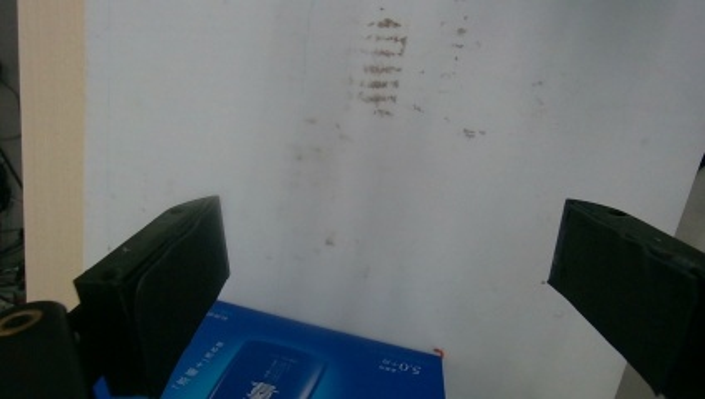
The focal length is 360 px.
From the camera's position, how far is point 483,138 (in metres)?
0.272

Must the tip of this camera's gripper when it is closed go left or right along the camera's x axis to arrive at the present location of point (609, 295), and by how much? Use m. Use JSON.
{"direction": "right", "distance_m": 0.042}

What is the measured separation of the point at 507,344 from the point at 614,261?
26.0cm

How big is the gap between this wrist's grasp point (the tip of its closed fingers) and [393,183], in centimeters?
17.9

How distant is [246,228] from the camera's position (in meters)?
0.317

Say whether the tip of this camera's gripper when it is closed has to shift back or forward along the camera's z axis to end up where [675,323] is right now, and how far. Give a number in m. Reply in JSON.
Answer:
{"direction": "back", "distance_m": 0.053}

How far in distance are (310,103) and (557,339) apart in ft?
0.906

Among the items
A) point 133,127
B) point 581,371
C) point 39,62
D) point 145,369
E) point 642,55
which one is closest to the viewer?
point 145,369

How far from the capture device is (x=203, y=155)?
312mm

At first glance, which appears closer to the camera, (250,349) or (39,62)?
(250,349)

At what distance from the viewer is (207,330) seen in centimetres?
28.9

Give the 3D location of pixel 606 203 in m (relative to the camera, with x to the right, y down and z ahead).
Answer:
(0.190, 0.003, 0.266)

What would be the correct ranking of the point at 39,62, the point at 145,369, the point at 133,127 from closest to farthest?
the point at 145,369 < the point at 133,127 < the point at 39,62

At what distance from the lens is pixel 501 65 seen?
26.2 centimetres

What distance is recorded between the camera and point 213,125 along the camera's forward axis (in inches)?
12.05

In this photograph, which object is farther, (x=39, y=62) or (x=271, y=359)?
(x=39, y=62)

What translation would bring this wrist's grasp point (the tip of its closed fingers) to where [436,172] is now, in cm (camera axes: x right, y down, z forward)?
(5.6, -2.8, 17.0)

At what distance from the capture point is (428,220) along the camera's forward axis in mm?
289

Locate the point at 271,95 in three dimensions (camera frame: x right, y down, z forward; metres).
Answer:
(-0.065, -0.084, 0.294)

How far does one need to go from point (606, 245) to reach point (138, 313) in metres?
0.090

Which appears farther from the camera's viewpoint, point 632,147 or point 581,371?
point 581,371

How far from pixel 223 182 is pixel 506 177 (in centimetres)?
23.3

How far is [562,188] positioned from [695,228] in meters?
0.099

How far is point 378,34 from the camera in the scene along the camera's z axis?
272 mm

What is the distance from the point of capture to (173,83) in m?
0.306

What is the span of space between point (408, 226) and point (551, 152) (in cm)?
12.0

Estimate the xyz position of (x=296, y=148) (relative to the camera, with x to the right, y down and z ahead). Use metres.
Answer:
(-0.045, -0.041, 0.297)
